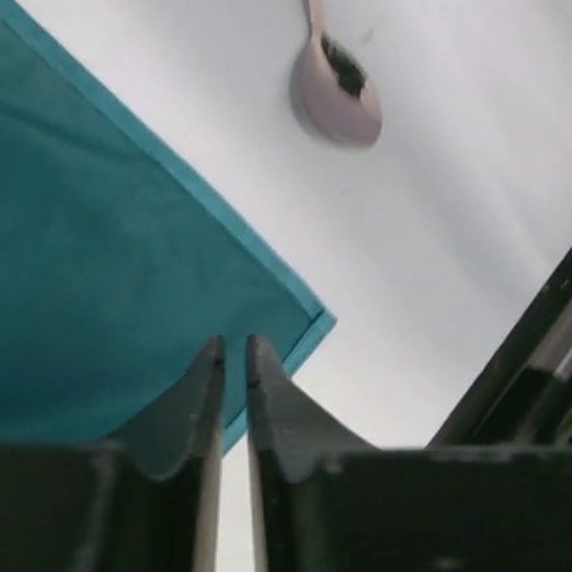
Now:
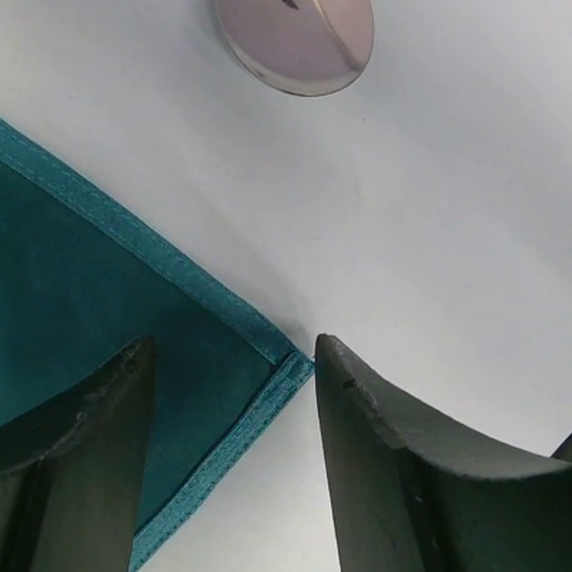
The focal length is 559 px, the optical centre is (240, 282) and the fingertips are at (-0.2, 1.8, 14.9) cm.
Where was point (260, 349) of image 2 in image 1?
[305, 307]
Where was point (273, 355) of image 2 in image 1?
[311, 312]
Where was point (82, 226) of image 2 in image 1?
[209, 222]
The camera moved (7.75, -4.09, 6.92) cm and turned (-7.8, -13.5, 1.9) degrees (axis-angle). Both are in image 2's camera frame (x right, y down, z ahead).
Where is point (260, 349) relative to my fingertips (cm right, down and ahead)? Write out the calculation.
Same point in image 1: (305, 307)
Lens distortion: small
Corrected for the turn = (305, 307) rotated by (7.8, 13.5, -1.9) degrees = (445, 225)
Shift in x = 445 - 260 = 185 px
Pixels from centre = 445 - 240 = 205 px
Depth = (focal length × move right - pixels from centre × move ahead) / shift = (559 × 7.75 - 205 × 6.92) / 185 = (4332.25 - 1418.6) / 185 = 2913.65 / 185 = 15.7 cm
Right of the camera = (x - centre x) × depth / focal length = (260 - 240) × 15.7 / 559 = 0.6 cm
Down from the camera = (y - centre y) × depth / focal length = (349 - 282) × 15.7 / 559 = 1.9 cm
From the fingertips = (right, down, depth) - fingertips = (0.6, 1.9, 15.7) - (-0.2, 1.8, 14.9) = (0.8, 0.1, 0.8) cm
Would closing now pinch that exact spot? yes
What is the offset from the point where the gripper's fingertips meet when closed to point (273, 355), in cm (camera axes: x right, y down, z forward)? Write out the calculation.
Same point in image 1: (311, 312)
Lens distortion: small
Corrected for the turn = (311, 312) rotated by (7.8, 13.5, -1.9) degrees = (452, 230)
Shift in x = 452 - 273 = 179 px
Pixels from centre = 452 - 240 = 212 px
Depth = (focal length × move right - pixels from centre × move ahead) / shift = (559 × 7.75 - 212 × 6.92) / 179 = (4332.25 - 1467.04) / 179 = 2865.21 / 179 = 16.0 cm
Right of the camera = (x - centre x) × depth / focal length = (273 - 240) × 16.0 / 559 = 0.9 cm
Down from the camera = (y - centre y) × depth / focal length = (355 - 282) × 16.0 / 559 = 2.1 cm
From the fingertips = (right, down, depth) - fingertips = (0.9, 2.1, 16.0) - (-0.2, 1.8, 14.9) = (1.1, 0.3, 1.1) cm
Would closing now pinch that exact spot? maybe
